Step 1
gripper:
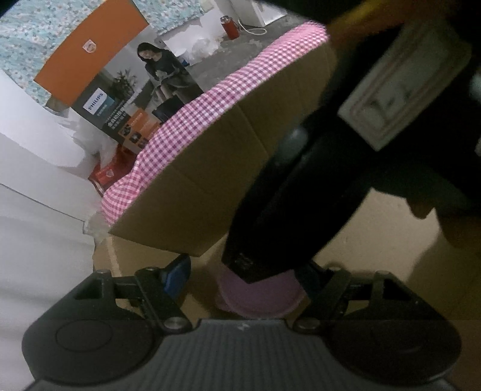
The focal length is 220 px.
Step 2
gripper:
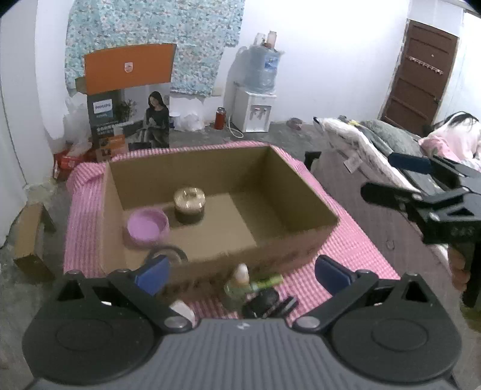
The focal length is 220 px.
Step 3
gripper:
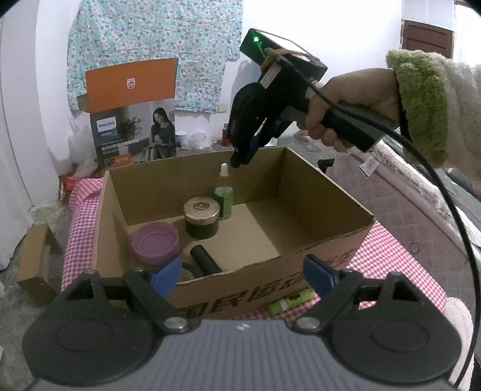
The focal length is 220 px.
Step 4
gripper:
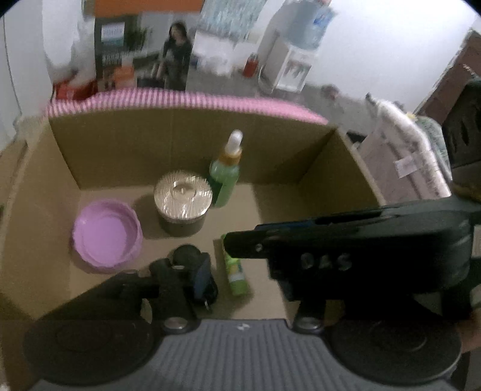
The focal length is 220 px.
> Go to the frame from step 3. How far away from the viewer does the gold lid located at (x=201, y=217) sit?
13.0 inches.
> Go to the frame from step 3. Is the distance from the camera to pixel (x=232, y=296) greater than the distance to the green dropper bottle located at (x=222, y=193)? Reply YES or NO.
NO.
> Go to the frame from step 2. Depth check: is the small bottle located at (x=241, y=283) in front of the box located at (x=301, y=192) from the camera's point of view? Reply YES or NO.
YES.
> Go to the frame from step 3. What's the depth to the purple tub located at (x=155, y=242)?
12.7 inches.
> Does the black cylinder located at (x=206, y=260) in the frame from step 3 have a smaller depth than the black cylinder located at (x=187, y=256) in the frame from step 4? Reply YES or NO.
NO.
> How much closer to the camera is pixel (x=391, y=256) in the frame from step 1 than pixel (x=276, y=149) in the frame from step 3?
9.2 inches.
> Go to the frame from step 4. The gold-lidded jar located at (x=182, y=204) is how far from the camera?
8.2 inches.
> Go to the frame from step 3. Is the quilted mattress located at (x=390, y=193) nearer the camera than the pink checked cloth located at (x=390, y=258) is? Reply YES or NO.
NO.
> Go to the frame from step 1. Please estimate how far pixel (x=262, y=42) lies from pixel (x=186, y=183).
55.3 inches.
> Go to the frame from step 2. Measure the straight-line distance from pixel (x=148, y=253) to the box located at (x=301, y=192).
10.6 inches.
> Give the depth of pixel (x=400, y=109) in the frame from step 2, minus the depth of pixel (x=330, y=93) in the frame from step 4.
22.0 inches.
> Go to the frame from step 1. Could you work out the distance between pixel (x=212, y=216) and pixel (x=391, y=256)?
6.5 inches.
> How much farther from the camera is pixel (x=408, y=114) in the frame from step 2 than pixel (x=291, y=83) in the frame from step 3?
79.0 inches.
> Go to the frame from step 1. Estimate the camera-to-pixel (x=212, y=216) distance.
7.9 inches.
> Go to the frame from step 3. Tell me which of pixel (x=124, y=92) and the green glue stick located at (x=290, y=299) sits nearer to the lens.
The green glue stick located at (x=290, y=299).
